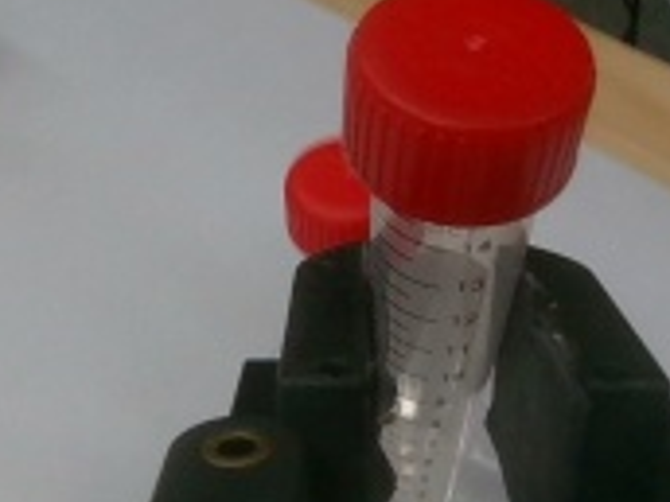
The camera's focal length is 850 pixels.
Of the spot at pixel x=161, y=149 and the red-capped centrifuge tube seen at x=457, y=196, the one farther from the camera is the spot at pixel x=161, y=149.
